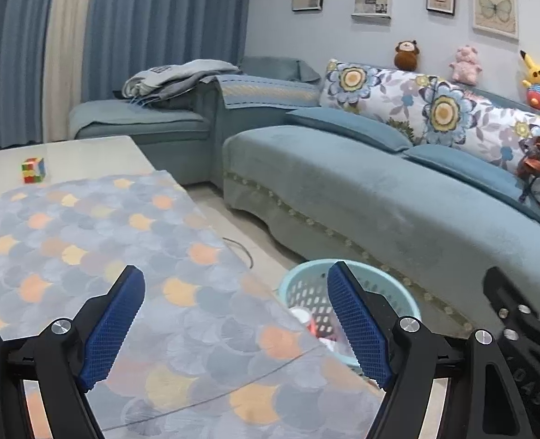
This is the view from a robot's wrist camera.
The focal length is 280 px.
Prompt: camera to the spot at (270, 283) distance pls
Answer in a sentence.
Response: Looking through the camera, the spot at (270, 283) is about 100.7 centimeters away.

Prompt: camera to the puzzle cube at pixel (33, 169) distance pls
Answer in a sentence.
Response: Looking through the camera, the puzzle cube at pixel (33, 169) is about 54.4 centimeters away.

Prompt: camera to the counter at pixel (84, 166) distance pls
Answer in a sentence.
Response: Looking through the camera, the counter at pixel (84, 166) is about 70.0 centimeters away.

Prompt: camera to the spot at (86, 88) distance pls
Answer in a sentence.
Response: Looking through the camera, the spot at (86, 88) is about 170.8 centimeters away.

Prompt: camera to the spot at (144, 236) distance pls
Answer in a sentence.
Response: Looking through the camera, the spot at (144, 236) is about 44.5 centimeters away.

Prompt: camera to the spot at (377, 12) distance pls
Answer in a sentence.
Response: Looking through the camera, the spot at (377, 12) is about 137.1 centimeters away.

Prompt: Estimate the real-world distance between the counter at pixel (84, 166) and the spot at (35, 131). Answer in a sentence.
Response: The direct distance between the counter at pixel (84, 166) and the spot at (35, 131) works out to 156.6 centimeters.

Prompt: Looking at this photo, what's the depth of the spot at (35, 131)? Answer in a sentence.
Response: The distance from the camera to the spot at (35, 131) is 154.1 centimeters.

